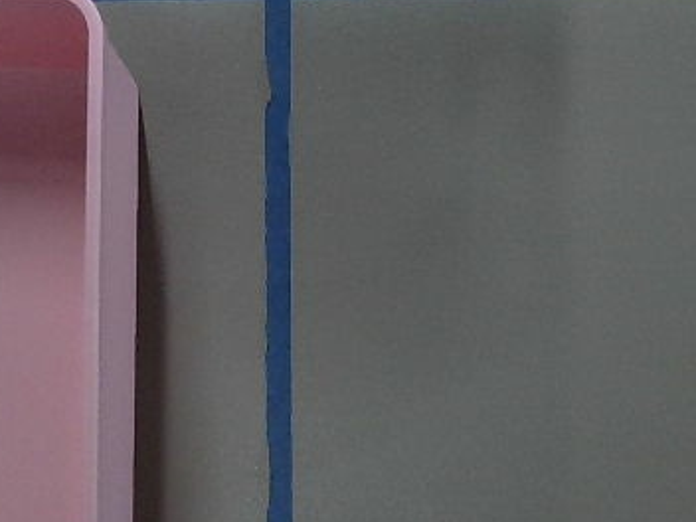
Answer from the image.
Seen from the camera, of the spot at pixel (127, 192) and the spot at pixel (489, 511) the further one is the spot at pixel (489, 511).
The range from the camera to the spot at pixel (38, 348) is 0.355 m.
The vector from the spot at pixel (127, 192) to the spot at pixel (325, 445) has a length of 0.129 m.
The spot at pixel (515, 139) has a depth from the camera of 0.360 m.
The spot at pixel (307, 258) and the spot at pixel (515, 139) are 0.092 m apart.
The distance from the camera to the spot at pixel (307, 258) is 0.360 m.
